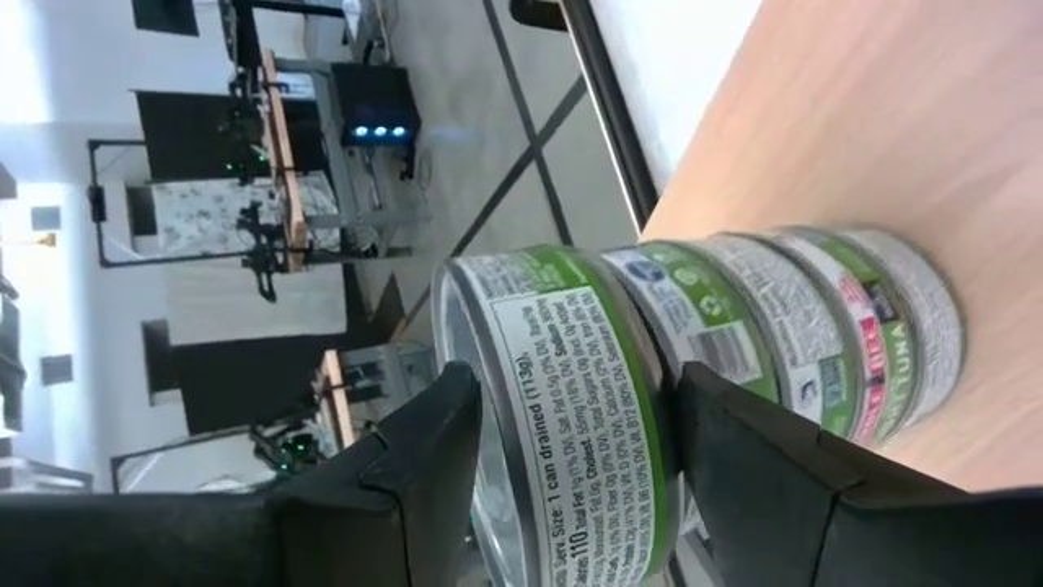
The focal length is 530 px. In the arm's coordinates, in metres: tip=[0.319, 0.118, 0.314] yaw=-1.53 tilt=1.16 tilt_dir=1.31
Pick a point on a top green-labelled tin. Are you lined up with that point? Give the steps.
Top green-labelled tin: at (554, 408)
Spot straight below the gripper: (812, 361)
Error right in the image ≈ 0.008 m (measured in the arm's xy plane; from this camera angle, the point appears left of the landing spot)
Error up in the image ≈ -0.001 m
Image right, in the arm's axes = (cos(yaw), sin(yaw)) = (cos(-1.53), sin(-1.53)) = (0.041, -0.999)
Image up, in the arm's axes = (-sin(yaw), cos(yaw)) = (0.999, 0.041)
Move = error right * image right + error up * image up = 0.008 * (0.041, -0.999) + (-0.001) * (0.999, 0.041) = (-0.001, -0.008) m
Target = tip + move = (0.319, 0.118) + (-0.001, -0.008) = (0.318, 0.110) m
Distance to move = sqrt((-0.001)^2 + (-0.008)^2) = 0.008 m
Lined up (within 0.02 m)? 0.008 < 0.02, so yes
